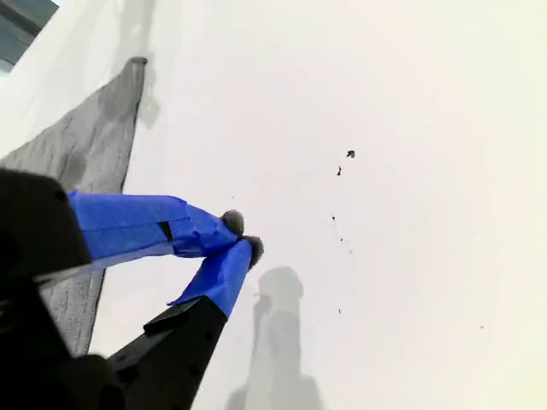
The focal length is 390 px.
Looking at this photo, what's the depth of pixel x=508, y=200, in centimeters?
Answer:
about 11.8 cm
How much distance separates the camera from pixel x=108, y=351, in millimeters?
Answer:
about 203 mm
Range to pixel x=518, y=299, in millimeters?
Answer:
about 108 mm
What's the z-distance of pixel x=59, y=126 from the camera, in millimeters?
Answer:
about 388 mm
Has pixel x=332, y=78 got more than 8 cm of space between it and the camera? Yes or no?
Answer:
yes
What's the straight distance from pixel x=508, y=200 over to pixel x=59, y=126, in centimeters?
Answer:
about 40.2 cm
